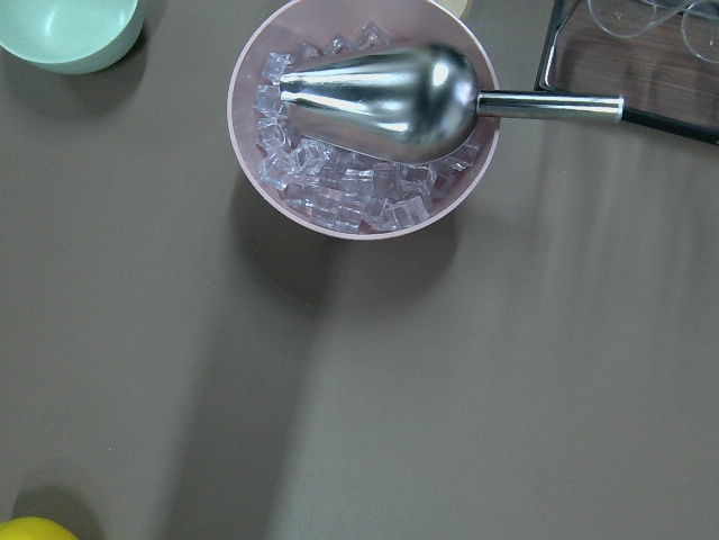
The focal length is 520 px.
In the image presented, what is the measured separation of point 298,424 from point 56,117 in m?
0.348

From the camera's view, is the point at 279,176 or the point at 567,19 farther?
the point at 567,19

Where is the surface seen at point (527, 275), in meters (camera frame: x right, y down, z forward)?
(0.144, 0.006, 0.451)

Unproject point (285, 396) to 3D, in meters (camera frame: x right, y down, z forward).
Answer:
(-0.062, 0.106, 0.430)

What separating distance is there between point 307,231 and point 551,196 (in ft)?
0.717

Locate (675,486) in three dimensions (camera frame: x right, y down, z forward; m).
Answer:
(0.258, 0.179, 0.424)

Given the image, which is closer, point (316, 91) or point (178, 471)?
point (316, 91)

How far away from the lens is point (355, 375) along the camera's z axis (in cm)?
43.4

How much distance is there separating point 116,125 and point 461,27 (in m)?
0.309

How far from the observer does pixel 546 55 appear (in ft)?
1.567

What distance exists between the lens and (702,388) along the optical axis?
437 mm

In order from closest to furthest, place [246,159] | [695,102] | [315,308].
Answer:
[246,159], [315,308], [695,102]

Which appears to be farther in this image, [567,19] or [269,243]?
[567,19]

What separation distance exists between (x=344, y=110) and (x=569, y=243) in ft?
0.754

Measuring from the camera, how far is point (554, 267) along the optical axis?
1.484ft

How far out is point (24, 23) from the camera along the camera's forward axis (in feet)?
1.498

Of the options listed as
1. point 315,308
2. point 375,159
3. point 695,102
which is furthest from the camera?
point 695,102

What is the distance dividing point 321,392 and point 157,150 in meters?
0.258

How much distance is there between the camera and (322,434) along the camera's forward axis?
426 millimetres

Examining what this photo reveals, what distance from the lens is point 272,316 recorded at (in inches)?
17.36

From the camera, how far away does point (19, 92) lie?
470 millimetres

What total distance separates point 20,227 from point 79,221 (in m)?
0.051

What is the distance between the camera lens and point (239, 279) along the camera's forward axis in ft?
1.463
